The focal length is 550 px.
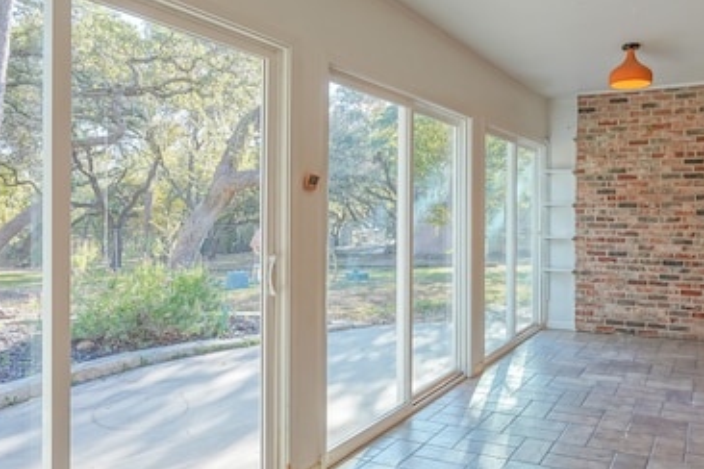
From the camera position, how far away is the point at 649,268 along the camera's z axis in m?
5.46

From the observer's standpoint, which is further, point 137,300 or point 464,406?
point 464,406

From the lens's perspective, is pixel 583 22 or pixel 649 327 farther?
pixel 649 327

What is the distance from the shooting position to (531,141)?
564cm

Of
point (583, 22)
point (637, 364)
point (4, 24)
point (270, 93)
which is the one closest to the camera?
point (4, 24)

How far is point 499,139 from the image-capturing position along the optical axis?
4.98m

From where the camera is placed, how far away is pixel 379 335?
351 cm

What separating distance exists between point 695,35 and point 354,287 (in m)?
3.10

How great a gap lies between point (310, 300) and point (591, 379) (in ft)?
8.62

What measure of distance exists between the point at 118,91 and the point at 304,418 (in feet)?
5.48

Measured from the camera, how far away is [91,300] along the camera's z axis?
201 cm

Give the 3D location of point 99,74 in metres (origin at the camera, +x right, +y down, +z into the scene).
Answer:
(-0.83, -0.55, 2.00)

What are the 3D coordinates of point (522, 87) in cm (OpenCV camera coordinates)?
(176, -150, 540)

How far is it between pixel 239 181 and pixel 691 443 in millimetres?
2839

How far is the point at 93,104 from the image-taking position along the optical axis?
1981 millimetres

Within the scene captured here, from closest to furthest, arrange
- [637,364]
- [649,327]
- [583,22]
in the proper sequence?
[583,22], [637,364], [649,327]

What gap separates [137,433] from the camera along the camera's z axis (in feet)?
7.22

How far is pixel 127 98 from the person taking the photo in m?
2.09

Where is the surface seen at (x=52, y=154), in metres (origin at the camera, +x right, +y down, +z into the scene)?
(-0.89, -0.25, 1.84)

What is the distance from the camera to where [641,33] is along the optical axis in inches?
146

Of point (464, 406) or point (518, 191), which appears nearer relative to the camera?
point (464, 406)

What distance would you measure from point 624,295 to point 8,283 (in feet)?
18.0

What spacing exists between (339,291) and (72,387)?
142 centimetres
